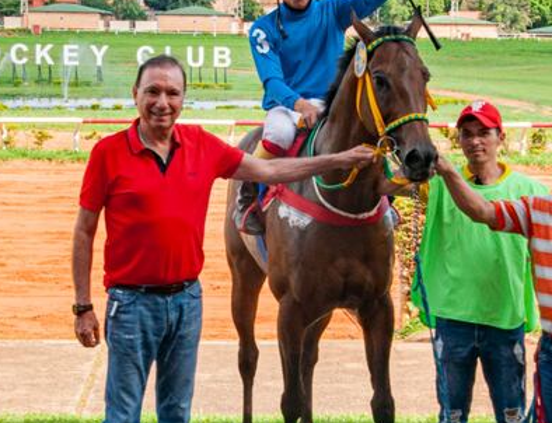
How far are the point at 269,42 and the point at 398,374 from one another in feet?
10.1

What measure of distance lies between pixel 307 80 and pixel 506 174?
152 cm

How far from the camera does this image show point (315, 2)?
247 inches

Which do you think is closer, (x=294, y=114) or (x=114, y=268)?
(x=114, y=268)

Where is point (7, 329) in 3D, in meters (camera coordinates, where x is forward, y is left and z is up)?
(11.20, 2.35, -1.04)

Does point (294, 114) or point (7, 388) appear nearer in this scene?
point (294, 114)

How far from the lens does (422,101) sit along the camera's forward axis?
15.9 feet

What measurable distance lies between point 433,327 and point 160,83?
1635 millimetres

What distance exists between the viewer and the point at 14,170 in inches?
901

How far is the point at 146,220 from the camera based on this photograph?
4667 millimetres

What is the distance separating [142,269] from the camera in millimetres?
4689

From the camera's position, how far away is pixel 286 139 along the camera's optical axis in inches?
241

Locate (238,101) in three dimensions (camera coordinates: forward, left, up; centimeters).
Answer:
(4386, 128, 381)

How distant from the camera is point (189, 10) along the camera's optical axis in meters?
72.8

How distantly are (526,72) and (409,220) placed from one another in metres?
48.5

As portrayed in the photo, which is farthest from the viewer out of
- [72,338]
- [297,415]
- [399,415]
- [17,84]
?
[17,84]

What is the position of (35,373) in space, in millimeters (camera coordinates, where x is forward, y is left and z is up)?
(8471, 1597, -1077)

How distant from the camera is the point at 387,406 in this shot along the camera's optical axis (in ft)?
17.7

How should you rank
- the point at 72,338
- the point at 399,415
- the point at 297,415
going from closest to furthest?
the point at 297,415, the point at 399,415, the point at 72,338

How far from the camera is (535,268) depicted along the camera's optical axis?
477 cm

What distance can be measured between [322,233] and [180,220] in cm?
94

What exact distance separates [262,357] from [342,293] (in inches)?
154

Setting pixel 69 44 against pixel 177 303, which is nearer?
pixel 177 303
